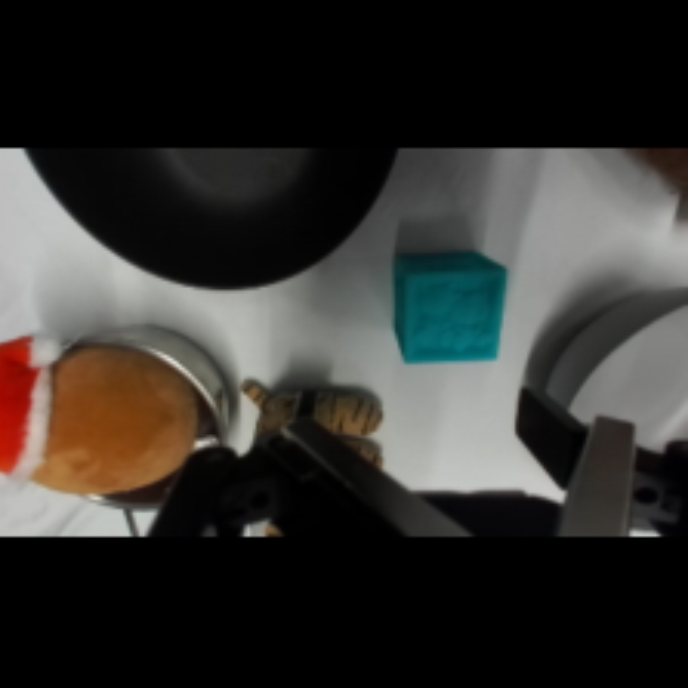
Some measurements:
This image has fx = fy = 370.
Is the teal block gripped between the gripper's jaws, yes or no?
No
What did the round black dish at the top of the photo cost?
Can't tell from the photo
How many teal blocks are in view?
One
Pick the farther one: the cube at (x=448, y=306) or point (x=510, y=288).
I think point (x=510, y=288).
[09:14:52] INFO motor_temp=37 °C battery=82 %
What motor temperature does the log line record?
37 °C
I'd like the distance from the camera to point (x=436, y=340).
It's 21.6 cm away.
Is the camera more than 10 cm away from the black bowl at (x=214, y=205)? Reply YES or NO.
YES
